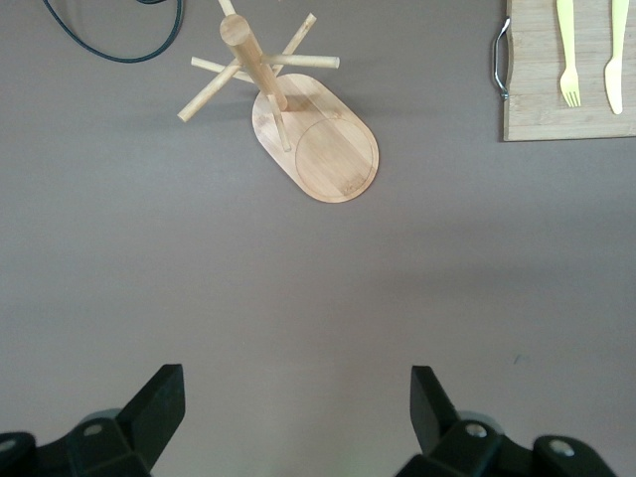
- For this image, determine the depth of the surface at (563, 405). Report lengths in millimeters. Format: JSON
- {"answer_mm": 658}
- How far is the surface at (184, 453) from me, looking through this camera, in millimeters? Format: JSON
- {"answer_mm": 685}
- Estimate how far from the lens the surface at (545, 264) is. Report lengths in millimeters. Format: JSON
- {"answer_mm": 625}
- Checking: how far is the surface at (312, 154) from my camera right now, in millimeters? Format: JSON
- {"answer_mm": 596}
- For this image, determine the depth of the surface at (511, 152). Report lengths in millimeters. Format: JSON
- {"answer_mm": 601}
